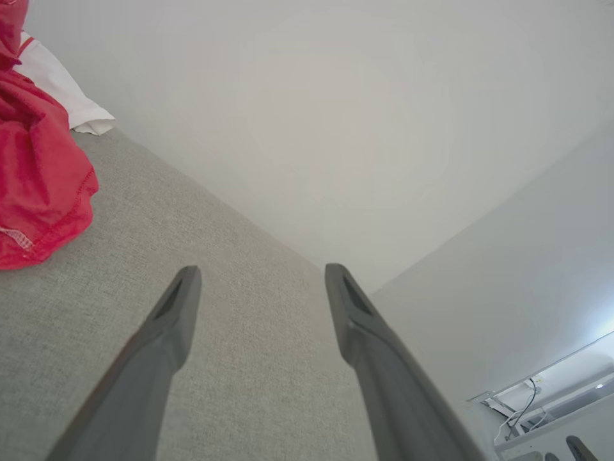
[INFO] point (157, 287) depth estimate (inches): 9.2
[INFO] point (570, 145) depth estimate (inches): 28.2
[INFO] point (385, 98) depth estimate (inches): 23.2
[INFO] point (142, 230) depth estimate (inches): 10.3
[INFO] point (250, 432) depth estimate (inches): 8.6
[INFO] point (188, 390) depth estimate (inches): 8.0
